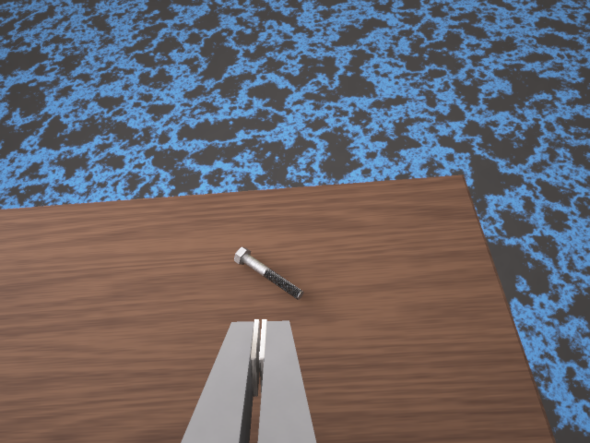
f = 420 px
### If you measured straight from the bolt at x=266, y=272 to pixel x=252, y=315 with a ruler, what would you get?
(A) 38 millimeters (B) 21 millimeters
B

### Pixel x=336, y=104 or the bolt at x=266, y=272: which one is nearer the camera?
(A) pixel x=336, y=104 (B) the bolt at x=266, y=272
B

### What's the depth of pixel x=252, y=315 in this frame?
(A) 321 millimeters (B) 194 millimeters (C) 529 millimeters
B

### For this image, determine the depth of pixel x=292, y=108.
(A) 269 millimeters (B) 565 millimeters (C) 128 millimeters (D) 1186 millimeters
D

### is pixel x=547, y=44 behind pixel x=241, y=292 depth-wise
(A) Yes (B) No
A

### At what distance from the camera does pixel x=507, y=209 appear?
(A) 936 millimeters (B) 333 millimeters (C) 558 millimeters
A

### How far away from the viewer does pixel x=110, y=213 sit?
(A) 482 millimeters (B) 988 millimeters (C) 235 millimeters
C

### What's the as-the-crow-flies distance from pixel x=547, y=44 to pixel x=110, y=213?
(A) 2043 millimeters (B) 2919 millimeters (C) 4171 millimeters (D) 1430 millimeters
D

